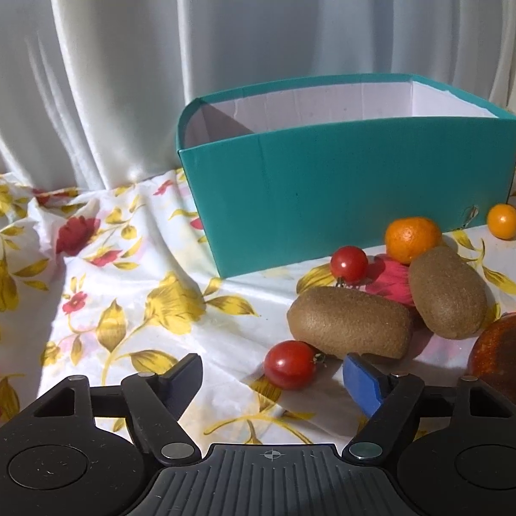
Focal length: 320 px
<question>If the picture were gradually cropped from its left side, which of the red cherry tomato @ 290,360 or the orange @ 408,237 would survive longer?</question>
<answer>the orange</answer>
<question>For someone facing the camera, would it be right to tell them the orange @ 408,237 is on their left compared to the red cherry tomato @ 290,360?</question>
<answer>yes</answer>
